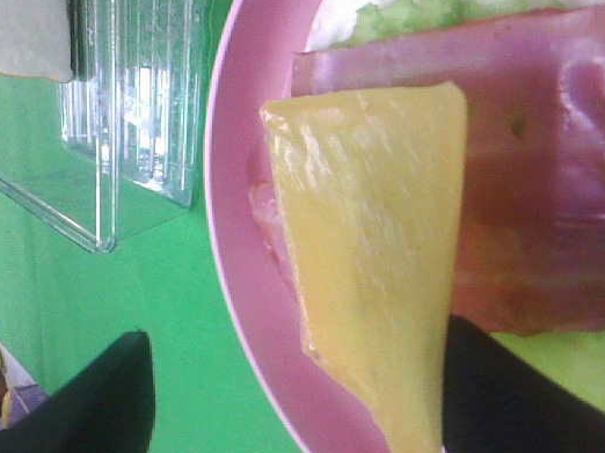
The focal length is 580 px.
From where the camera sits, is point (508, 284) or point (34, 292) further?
point (34, 292)

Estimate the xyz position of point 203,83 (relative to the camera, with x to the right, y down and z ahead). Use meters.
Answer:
(-0.041, -0.059, 0.236)

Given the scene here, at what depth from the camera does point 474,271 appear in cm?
13.8

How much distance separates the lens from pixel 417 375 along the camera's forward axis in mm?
115

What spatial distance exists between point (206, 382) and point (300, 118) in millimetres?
201

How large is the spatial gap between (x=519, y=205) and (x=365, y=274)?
3.8cm

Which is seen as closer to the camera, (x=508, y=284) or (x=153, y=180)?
(x=508, y=284)

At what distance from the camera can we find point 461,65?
5.08 inches

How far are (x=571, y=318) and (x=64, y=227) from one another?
0.194 metres

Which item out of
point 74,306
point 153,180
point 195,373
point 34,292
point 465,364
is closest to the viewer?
point 465,364

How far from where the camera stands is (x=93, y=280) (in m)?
0.344

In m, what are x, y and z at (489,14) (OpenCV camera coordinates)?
(0.041, -0.046, 0.127)

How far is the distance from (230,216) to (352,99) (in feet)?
0.319

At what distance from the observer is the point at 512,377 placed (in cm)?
9.4

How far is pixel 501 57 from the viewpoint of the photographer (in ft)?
0.410

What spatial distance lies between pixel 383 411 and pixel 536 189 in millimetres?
56

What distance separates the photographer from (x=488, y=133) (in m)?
0.126

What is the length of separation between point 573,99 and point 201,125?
161 millimetres

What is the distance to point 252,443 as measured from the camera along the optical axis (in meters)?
0.275

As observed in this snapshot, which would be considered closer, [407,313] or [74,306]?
[407,313]

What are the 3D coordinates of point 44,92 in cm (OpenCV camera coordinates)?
(-14.5, -7.6, 32.2)

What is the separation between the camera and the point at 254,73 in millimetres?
187

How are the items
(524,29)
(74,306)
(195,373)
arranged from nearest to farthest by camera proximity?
(524,29) → (195,373) → (74,306)
